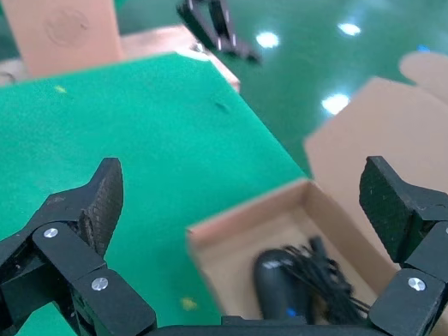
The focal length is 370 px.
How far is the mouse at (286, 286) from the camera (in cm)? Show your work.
Actual span ≈ 5.1 cm
Edges: (257, 293), (303, 283)
Apparent span = √((303 - 257)² + (293 - 283)²) = 47 px
Distance from the camera = focal length · actual span / apparent span = 370 · 5.1 / 47 = 40.1 cm
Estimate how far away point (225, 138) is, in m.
0.638
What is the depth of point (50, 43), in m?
1.513
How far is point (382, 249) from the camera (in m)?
0.420
